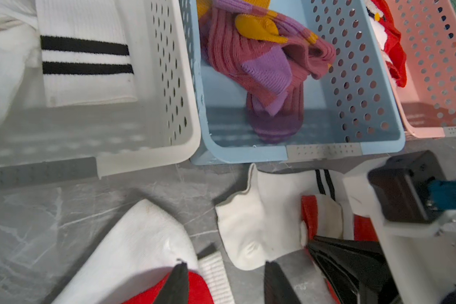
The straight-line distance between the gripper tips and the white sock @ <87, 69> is 20 cm.
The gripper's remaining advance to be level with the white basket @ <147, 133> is 15 cm.
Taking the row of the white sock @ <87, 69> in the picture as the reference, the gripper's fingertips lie below it.
